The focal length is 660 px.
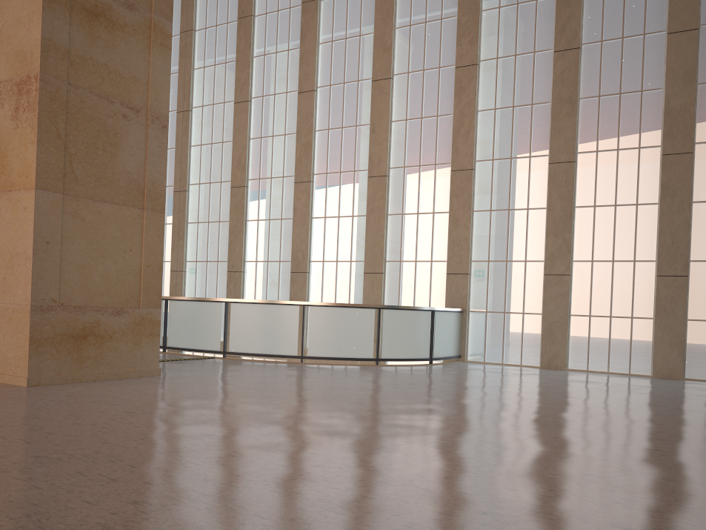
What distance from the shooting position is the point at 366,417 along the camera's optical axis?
31.9 ft

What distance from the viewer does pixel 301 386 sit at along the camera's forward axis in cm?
1323

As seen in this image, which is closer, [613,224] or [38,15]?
[38,15]

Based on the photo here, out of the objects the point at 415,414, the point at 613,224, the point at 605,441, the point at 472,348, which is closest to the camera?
the point at 605,441

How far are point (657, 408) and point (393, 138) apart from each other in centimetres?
1453

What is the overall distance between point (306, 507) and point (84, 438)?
3563 mm

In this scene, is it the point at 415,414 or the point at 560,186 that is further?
the point at 560,186

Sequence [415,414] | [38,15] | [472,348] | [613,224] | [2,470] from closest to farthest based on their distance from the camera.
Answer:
[2,470]
[415,414]
[38,15]
[613,224]
[472,348]

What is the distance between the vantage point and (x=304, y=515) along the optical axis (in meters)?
5.00

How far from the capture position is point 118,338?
1329 centimetres

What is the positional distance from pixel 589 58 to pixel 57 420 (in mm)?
18447

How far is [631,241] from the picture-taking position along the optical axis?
1947cm

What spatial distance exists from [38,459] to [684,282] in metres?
17.5

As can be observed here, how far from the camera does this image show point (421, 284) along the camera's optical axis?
2293 centimetres

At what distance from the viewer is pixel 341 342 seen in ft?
61.4

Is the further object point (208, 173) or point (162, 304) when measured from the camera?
point (208, 173)

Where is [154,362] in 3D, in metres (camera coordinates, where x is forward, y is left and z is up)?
(14.09, 4.28, -2.11)

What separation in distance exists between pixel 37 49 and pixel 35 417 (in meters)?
6.90

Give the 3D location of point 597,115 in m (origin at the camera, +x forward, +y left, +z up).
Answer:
(20.32, -7.48, 4.56)

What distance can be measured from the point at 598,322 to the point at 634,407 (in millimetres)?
8042

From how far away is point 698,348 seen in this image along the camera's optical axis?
18.3m

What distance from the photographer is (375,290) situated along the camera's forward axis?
23.7m

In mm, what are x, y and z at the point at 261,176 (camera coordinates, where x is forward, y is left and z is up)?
(26997, 3694, 3587)
